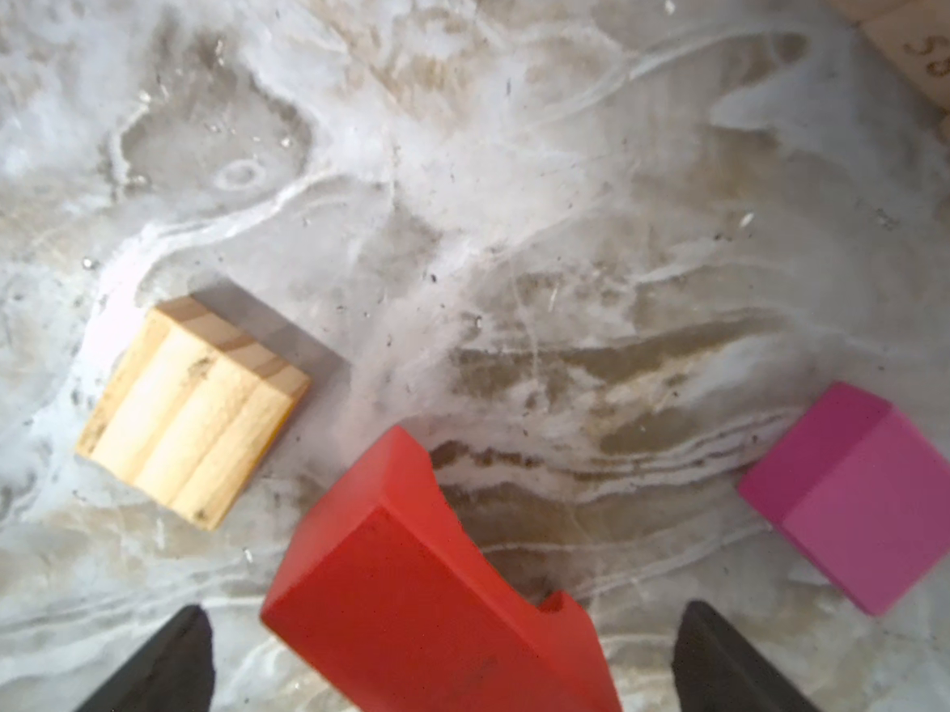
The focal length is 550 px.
Would the claim 'the magenta cube at pixel (854, 483) sits to the left of the tan cube at pixel (201, 396) from the camera's view' be a mistake?
yes
Rotating the image by a full turn, which half holds the magenta cube at pixel (854, 483), left or right?
right
In the camera image, which way does the gripper travel when it goes straight from the red block at pixel (476, 672) over to the tan cube at pixel (201, 396): left or right?
left
